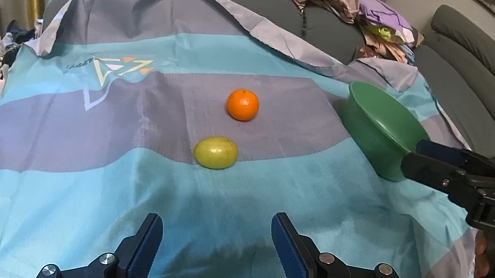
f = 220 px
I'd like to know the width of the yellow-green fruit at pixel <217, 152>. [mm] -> roughly 45 millimeters
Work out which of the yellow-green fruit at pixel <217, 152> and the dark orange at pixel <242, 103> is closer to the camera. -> That would be the yellow-green fruit.
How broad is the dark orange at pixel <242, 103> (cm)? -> It measures about 4.4 centimeters.
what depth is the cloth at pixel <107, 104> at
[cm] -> I'd say 27.3 centimeters.
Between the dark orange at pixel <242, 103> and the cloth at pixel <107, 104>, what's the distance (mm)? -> Roughly 192 millimeters in a straight line.
